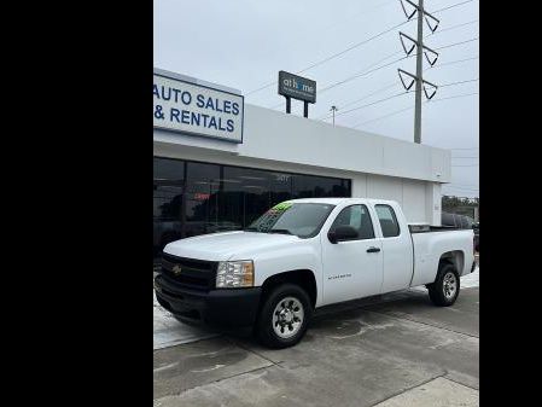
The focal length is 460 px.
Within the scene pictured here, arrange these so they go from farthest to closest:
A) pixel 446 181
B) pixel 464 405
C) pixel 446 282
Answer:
1. pixel 446 181
2. pixel 446 282
3. pixel 464 405

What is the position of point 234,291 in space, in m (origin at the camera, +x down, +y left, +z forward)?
(0.98, 0.40, 5.23)

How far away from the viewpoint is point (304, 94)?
58.1ft

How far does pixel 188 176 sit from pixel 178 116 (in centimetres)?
181

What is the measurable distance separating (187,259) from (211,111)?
7.41m

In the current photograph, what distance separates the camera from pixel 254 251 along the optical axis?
546 centimetres

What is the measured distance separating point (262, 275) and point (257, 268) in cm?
11

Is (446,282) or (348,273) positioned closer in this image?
(348,273)

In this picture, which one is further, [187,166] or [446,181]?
[446,181]

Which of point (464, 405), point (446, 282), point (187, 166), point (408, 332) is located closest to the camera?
point (464, 405)

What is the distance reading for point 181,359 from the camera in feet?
17.2

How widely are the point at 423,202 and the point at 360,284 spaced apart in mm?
15535

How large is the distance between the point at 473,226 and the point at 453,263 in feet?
34.7

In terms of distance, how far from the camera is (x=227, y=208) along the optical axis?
13782mm

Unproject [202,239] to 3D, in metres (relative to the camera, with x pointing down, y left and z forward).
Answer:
(0.50, 0.94, 6.47)

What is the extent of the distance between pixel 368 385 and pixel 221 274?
6.53 feet

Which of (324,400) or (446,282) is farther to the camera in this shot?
(446,282)

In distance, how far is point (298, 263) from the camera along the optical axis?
18.7 feet

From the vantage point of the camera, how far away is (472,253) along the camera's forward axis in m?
8.33

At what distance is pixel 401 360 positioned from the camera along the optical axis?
16.8 feet

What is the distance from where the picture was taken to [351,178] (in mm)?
17151

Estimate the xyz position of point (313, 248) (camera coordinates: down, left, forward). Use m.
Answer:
(0.57, -0.54, 5.93)

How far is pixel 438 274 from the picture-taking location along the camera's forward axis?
7828 millimetres
